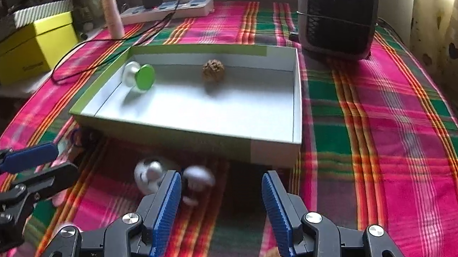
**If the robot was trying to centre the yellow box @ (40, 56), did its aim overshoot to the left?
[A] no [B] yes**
[A]

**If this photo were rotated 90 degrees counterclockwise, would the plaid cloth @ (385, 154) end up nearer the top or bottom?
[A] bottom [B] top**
[B]

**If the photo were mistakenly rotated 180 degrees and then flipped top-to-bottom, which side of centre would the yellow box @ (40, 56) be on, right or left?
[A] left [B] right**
[B]

